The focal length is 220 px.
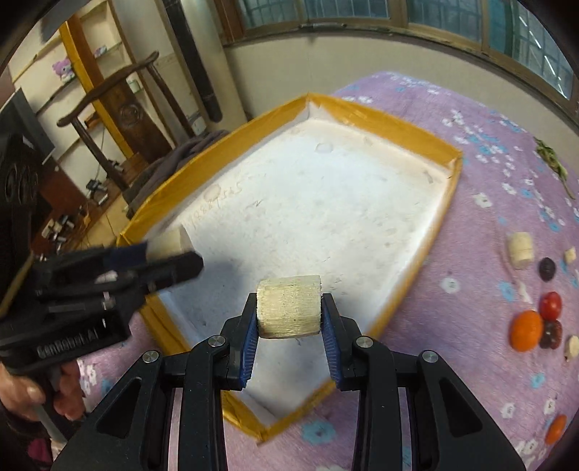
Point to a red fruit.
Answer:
(550, 305)

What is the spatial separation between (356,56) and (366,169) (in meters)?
1.19

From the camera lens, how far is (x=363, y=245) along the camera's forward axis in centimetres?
18.0

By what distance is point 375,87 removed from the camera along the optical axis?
0.36 metres

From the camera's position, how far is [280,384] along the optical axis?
0.13 metres

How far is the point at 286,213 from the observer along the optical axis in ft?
0.69

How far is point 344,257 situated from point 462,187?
0.574ft

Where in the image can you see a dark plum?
(547, 269)

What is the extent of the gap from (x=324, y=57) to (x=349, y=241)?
4.546 feet

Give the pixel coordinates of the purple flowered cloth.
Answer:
[470, 362]

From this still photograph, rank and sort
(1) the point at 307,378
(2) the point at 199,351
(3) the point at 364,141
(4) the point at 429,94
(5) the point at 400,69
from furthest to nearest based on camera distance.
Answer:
(5) the point at 400,69
(4) the point at 429,94
(3) the point at 364,141
(1) the point at 307,378
(2) the point at 199,351

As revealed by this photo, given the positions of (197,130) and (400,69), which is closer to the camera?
(400,69)

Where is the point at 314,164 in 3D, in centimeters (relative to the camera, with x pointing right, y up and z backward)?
(3.1, 8.7, -24.1)

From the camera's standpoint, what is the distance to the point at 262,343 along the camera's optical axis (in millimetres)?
150

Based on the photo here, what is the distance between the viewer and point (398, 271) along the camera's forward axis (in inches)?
6.39

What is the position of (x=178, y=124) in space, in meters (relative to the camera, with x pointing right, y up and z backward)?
(-0.926, 0.992, -1.527)

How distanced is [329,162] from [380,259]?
127 mm

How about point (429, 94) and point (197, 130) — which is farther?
point (197, 130)

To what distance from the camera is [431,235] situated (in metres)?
0.13

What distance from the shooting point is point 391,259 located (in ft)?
0.55
